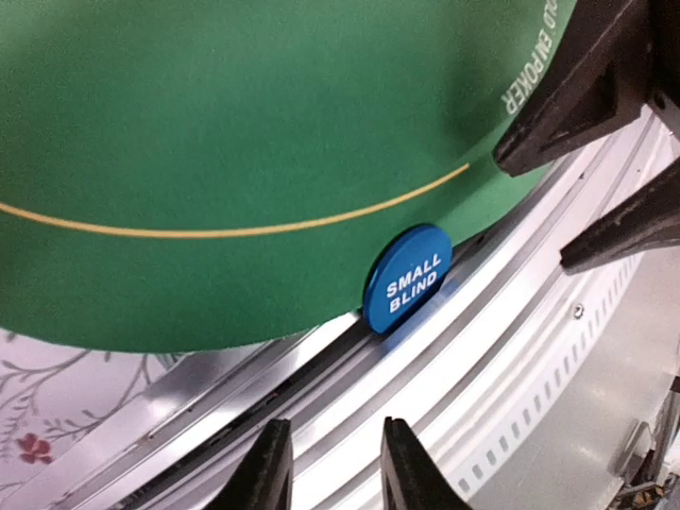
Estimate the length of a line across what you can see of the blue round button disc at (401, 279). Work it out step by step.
Real size ≈ 4.5 cm
Edge pixels: (368, 321), (442, 231)
Apparent size = √((442 − 368)² + (321 − 231)²) = 117 px
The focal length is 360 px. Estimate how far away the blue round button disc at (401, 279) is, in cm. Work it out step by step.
Depth = focal length × real size ÷ apparent size = 360 × 4.5 ÷ 117 = 13.8 cm
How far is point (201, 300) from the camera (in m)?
0.10
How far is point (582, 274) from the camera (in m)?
0.19
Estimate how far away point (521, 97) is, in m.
0.15
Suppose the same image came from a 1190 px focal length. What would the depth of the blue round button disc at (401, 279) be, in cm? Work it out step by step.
Depth = focal length × real size ÷ apparent size = 1190 × 4.5 ÷ 117 = 45.8 cm
